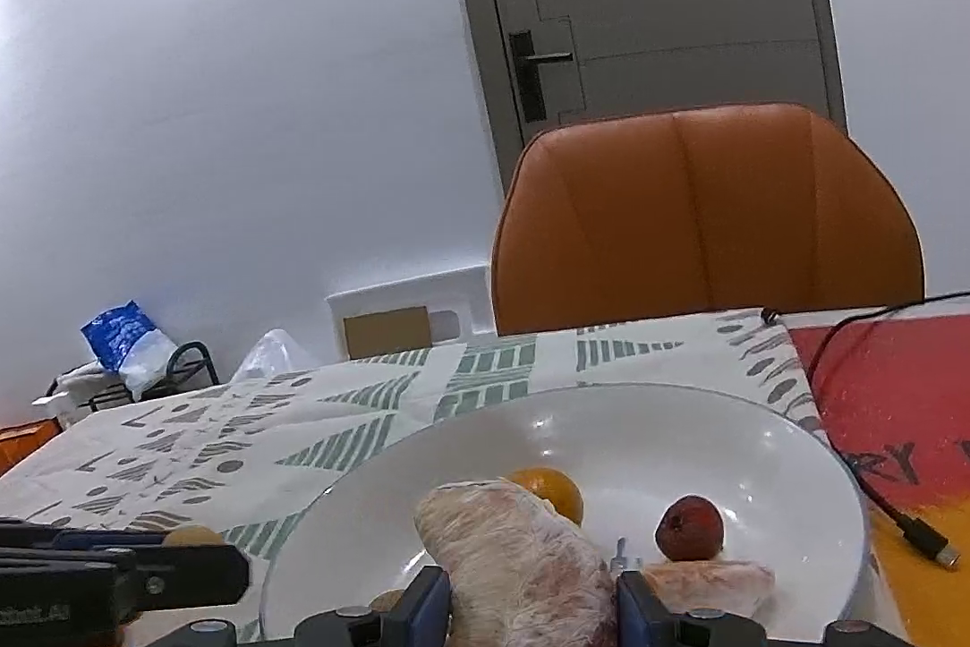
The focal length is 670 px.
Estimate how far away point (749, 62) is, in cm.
140.6
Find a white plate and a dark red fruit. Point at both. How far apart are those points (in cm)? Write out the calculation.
White plate: pixel (637, 447), depth: about 29.1 cm
Dark red fruit: pixel (692, 528), depth: about 22.9 cm
Difference across the image: about 2.8 cm
Depth difference = 29.1 - 22.9 = 6.2 cm
Total distance = sqrt(difference across the image^2 + depth difference^2) = sqrt(2.8^2 + 6.2^2) = 6.8 cm
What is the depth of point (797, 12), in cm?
132.9
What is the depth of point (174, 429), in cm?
49.7
